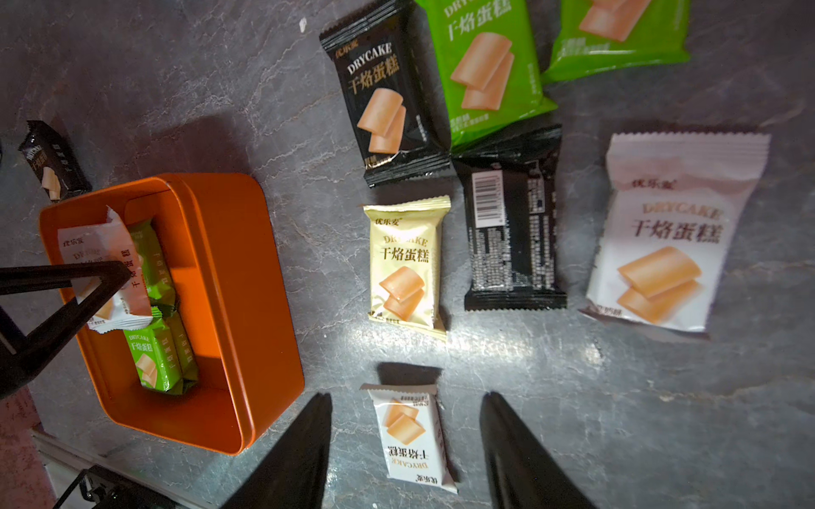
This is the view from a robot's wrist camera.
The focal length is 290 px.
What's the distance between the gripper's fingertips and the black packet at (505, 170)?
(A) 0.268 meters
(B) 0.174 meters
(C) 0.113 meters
(C) 0.113 meters
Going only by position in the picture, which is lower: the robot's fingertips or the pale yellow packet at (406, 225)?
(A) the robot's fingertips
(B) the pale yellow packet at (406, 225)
(A) the robot's fingertips
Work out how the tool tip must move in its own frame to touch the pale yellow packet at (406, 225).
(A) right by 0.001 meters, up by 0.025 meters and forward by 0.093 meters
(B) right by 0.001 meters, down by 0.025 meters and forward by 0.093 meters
(A) right by 0.001 meters, up by 0.025 meters and forward by 0.093 meters
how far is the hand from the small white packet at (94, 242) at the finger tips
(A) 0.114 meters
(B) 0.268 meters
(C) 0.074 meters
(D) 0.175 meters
(B) 0.268 meters
